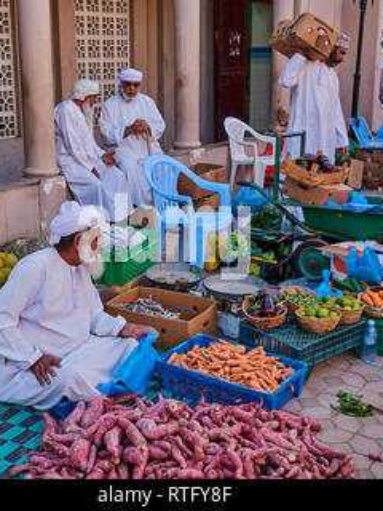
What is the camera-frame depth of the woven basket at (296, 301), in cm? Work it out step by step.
Edge pixels: (287, 309), (318, 296)
Real span across the view ~ 27.5 cm
Span in the image = sqrt((318 - 287)**2 + (309 - 296)**2) = 34 px
Focal length ~ 660 px
Depth = focal length * real span / span in the image = 660 * 27.5 / 34 = 533.8 cm
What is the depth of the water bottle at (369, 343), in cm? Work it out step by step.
Edge pixels: (369, 319), (369, 362)
Real span across the view ~ 33.4 cm
Span in the image = 362 - 319 = 43 px
Depth = focal length * real span / span in the image = 660 * 33.4 / 43 = 512.7 cm
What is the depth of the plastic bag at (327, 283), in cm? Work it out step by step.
Edge pixels: (314, 292), (342, 292)
Real span across the view ~ 22.2 cm
Span in the image = 342 - 314 = 28 px
Depth = focal length * real span / span in the image = 660 * 22.2 / 28 = 523.3 cm
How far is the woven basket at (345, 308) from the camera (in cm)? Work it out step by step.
Edge pixels: (327, 302), (361, 302)
Real span across the view ~ 25.4 cm
Span in the image = 361 - 327 = 34 px
Depth = focal length * real span / span in the image = 660 * 25.4 / 34 = 493.1 cm
